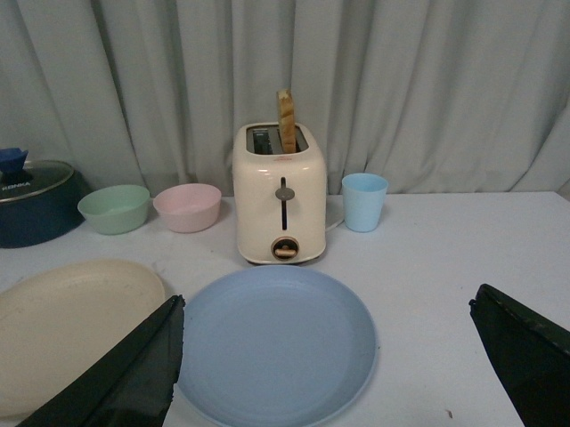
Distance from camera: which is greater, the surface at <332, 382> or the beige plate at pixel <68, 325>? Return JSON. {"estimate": "beige plate at pixel <68, 325>"}
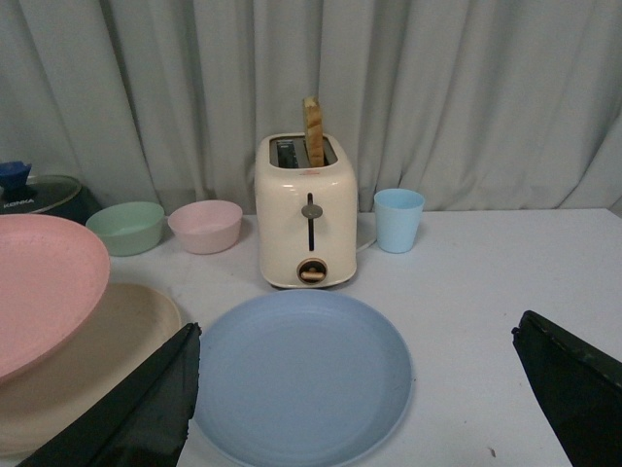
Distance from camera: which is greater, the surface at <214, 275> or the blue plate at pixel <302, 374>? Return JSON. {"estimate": "surface at <214, 275>"}
